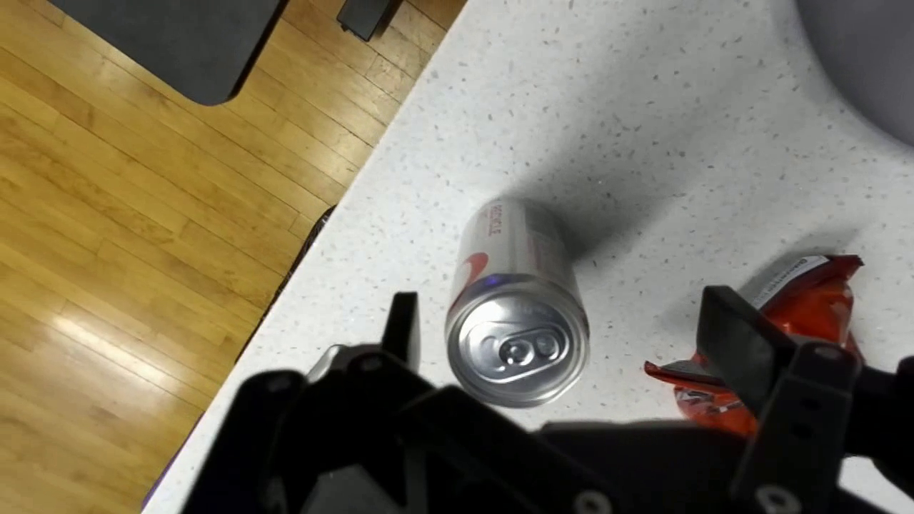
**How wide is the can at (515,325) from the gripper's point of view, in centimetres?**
5.0 centimetres

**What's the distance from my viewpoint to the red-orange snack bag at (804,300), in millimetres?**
248 millimetres

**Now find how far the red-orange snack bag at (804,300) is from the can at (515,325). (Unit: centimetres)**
15.2 centimetres

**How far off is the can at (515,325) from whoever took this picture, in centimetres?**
19.4 centimetres

